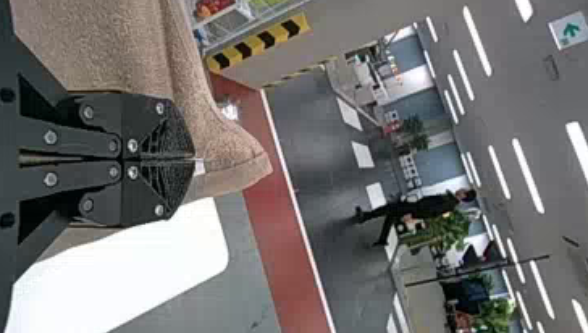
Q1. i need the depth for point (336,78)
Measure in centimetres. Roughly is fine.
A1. 715 centimetres.

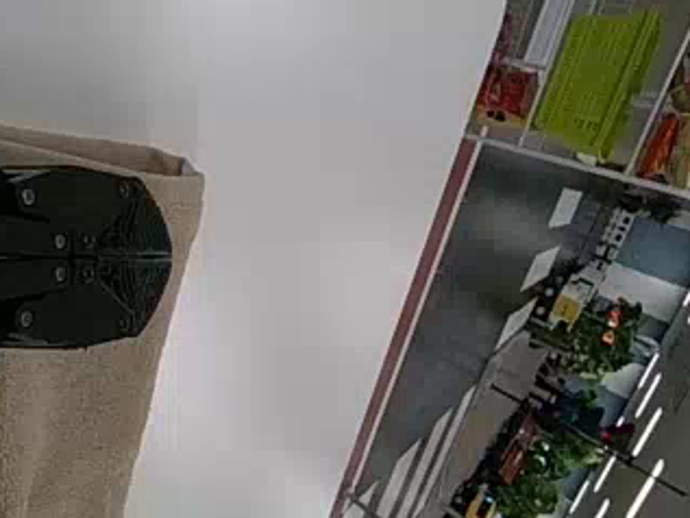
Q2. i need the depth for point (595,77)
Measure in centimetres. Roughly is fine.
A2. 122 centimetres.

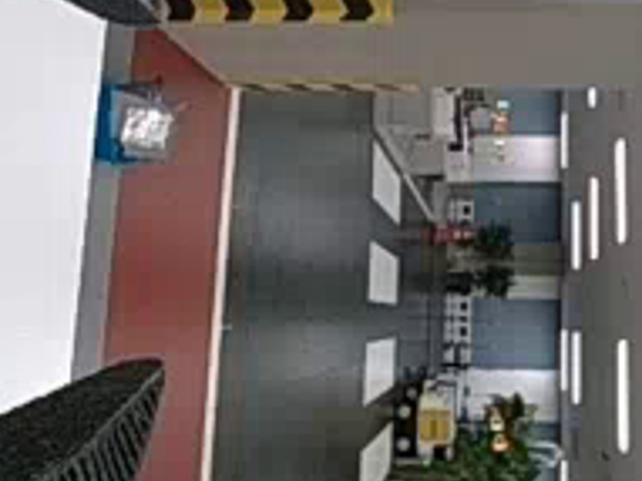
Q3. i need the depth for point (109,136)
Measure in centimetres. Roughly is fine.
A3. 214 centimetres.

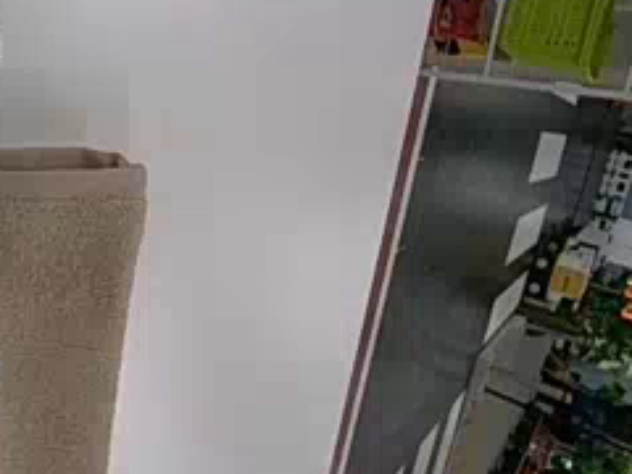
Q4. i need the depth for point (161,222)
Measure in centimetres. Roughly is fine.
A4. 32 centimetres.

